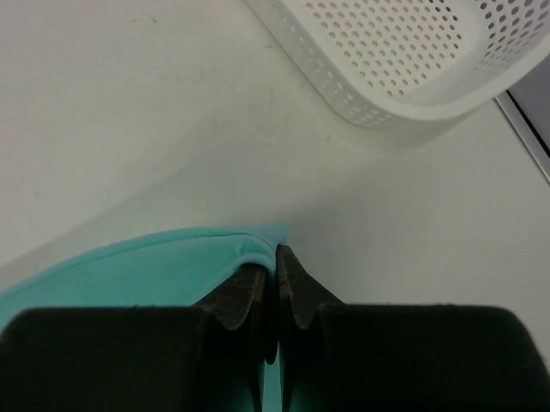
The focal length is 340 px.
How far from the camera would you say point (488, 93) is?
248 millimetres

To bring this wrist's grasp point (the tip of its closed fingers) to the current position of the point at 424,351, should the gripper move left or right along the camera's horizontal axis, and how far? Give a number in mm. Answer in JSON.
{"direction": "right", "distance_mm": 16}

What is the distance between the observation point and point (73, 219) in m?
0.27

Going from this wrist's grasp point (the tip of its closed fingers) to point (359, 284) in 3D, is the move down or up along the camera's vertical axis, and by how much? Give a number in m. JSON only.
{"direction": "down", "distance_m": 0.052}

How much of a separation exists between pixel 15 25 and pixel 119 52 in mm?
88

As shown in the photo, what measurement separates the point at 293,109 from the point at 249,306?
262 millimetres

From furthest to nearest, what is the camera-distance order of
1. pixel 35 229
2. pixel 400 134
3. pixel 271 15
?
1. pixel 400 134
2. pixel 271 15
3. pixel 35 229

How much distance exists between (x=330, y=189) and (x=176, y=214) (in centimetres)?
13.7

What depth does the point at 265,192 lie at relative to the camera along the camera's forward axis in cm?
29.8

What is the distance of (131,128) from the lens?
290 mm

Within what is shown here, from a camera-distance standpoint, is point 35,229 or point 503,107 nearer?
point 35,229

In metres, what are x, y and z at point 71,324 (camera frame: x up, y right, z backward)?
(-0.012, -0.020, -0.033)

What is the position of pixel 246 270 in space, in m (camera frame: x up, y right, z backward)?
(-0.021, -0.009, -0.107)

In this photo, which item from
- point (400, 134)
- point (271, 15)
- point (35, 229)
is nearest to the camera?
point (35, 229)

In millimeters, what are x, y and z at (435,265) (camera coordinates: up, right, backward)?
(-56, 150, -312)

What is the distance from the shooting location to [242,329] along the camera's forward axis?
0.06 meters

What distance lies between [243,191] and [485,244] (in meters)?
0.24

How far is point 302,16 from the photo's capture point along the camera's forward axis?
26.0 cm

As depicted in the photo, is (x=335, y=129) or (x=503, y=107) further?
(x=503, y=107)

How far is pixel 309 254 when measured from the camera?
296mm

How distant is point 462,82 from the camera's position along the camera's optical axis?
1.023 ft

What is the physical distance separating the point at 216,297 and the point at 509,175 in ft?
1.19

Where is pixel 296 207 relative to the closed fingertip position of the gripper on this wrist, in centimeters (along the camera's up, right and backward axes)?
(1.7, 2.4, -15.1)

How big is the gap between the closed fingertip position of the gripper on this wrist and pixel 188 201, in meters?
0.16

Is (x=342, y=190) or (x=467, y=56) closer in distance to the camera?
(x=342, y=190)

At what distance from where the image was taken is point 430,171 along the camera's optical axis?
326mm

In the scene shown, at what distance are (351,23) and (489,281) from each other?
0.28 m
